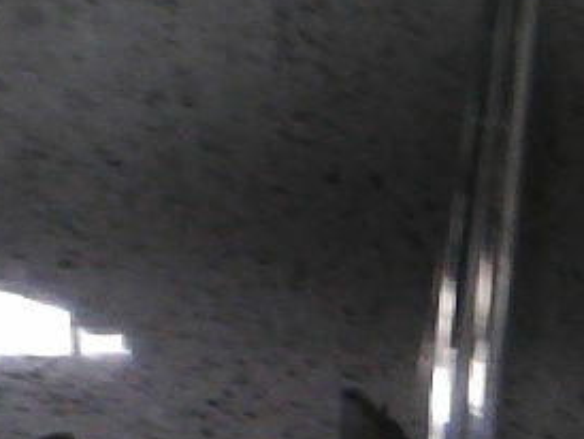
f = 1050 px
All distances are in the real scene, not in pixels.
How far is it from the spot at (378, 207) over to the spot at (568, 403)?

5.7cm.

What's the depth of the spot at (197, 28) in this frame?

20.5cm.

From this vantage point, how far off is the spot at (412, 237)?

21.5cm.

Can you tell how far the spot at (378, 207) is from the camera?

21.3cm.

